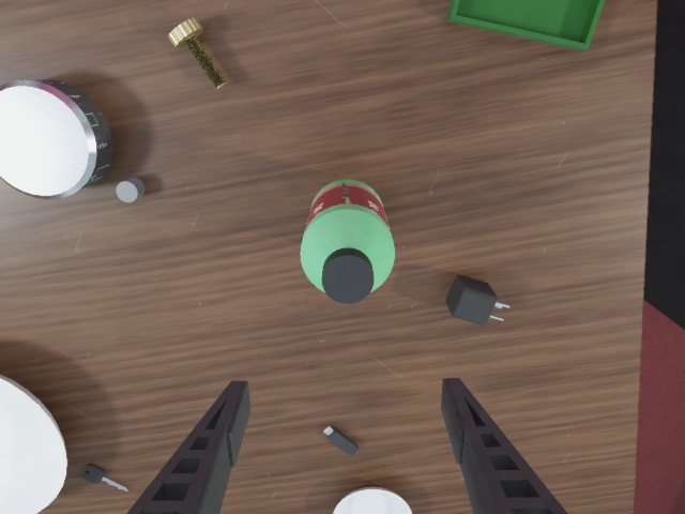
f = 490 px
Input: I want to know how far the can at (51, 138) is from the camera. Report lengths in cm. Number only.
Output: 34.8
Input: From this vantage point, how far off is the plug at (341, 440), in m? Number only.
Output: 0.474
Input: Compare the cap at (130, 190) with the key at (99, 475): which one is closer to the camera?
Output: cap
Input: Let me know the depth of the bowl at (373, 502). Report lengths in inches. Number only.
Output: 19.9
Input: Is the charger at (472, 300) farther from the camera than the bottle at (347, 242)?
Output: Yes.
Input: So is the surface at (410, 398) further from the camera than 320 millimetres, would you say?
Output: Yes.
